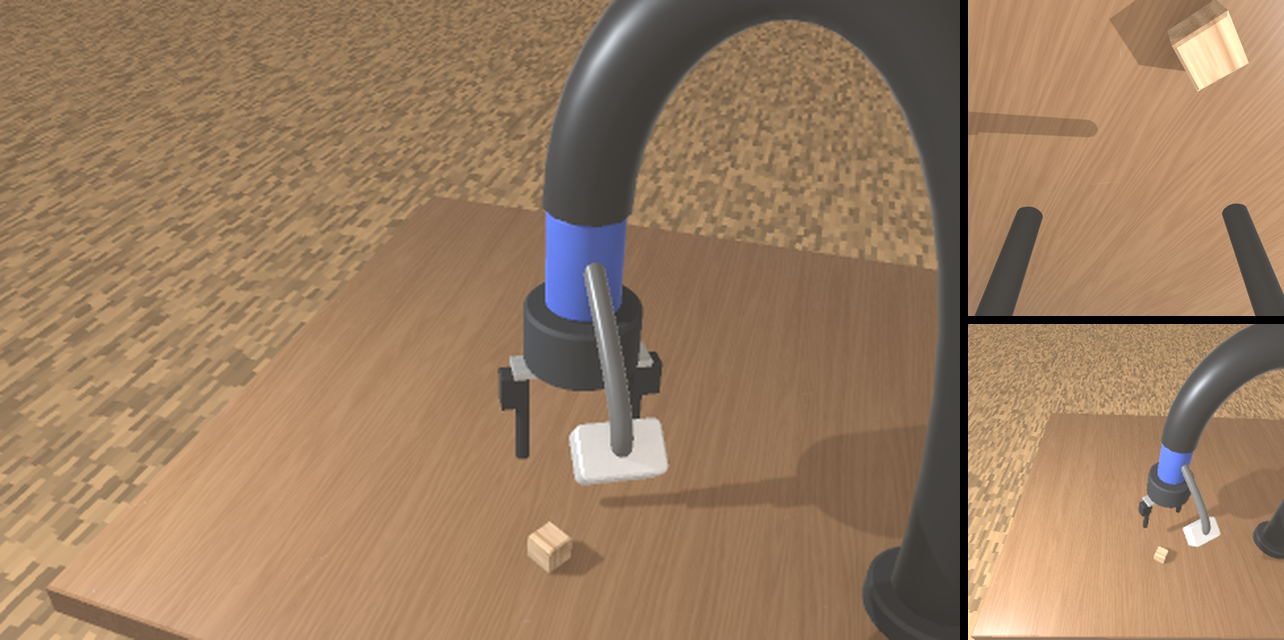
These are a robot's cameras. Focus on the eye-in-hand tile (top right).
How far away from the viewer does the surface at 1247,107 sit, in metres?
0.149 m

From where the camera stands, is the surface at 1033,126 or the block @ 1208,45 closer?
the block @ 1208,45

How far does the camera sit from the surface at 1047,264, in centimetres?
25.5 cm

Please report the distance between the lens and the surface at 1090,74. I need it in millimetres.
140 mm

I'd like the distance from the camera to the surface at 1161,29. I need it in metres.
0.125 m

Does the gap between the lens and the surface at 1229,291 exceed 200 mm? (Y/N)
Y

